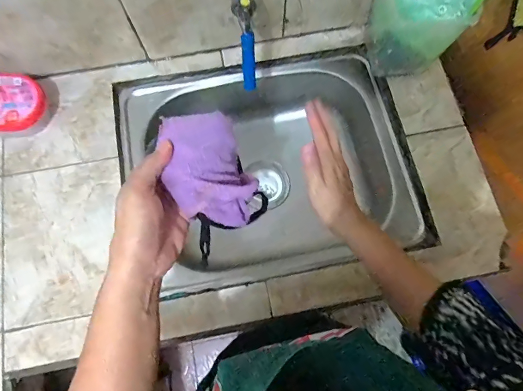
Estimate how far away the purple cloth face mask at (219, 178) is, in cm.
35.5
